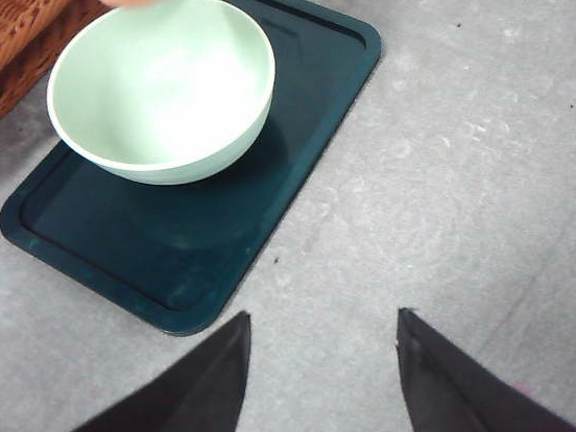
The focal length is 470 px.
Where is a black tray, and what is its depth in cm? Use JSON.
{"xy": [165, 250], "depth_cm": 29.7}
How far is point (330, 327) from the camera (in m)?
0.28
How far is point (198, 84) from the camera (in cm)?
33.4
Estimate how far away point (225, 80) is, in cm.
32.8
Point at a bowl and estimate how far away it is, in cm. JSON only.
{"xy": [161, 89], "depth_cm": 33.2}
